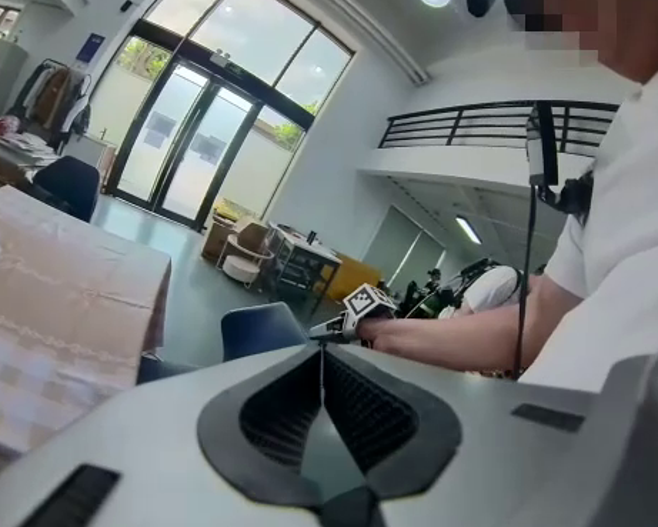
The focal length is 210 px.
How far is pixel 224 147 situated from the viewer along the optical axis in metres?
3.048

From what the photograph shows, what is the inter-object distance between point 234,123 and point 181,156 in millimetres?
1025

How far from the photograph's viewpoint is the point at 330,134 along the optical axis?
3.510 m

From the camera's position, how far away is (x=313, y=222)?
400.3cm

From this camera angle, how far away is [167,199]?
9.648ft

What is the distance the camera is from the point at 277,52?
8.756 ft

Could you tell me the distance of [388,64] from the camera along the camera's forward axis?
3357 millimetres

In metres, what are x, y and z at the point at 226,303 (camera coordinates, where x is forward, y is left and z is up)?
(1.985, 0.999, -0.405)

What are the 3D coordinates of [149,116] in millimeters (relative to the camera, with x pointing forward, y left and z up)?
(2278, 2803, 2223)

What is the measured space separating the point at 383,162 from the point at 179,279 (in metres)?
3.456

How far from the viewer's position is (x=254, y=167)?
3.403 metres

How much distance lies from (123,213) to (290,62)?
12.067ft

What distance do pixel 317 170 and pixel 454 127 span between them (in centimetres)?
238.0

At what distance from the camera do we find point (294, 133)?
11.337ft

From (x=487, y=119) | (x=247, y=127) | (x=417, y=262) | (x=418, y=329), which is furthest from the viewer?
(x=417, y=262)

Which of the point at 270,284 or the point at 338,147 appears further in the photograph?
the point at 338,147

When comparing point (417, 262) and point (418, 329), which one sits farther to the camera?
point (417, 262)

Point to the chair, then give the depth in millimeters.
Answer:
(260, 330), 655 millimeters
